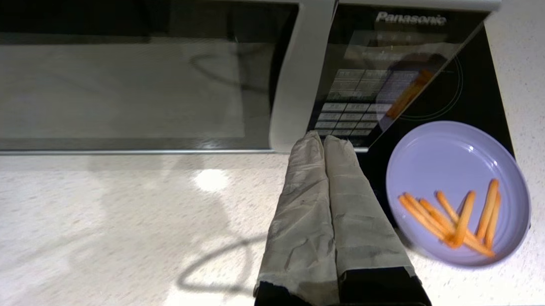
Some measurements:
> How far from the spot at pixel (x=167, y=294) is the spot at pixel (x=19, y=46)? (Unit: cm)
28.9
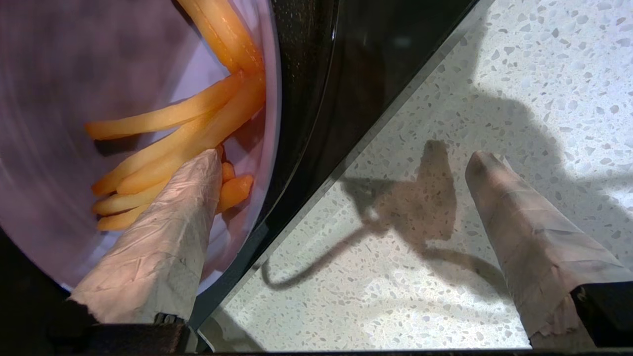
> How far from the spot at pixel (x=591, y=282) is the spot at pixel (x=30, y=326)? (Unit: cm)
27.1
